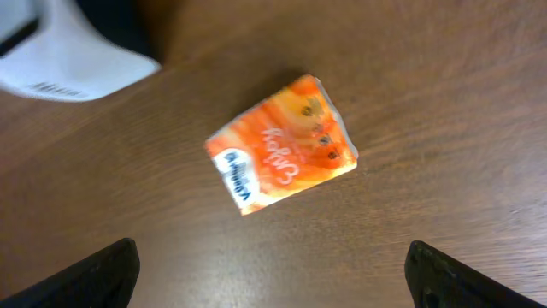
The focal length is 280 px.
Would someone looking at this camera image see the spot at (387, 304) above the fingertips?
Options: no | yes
no
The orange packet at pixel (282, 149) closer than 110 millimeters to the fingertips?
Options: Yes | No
Yes
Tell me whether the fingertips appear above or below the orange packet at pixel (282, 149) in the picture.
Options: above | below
below
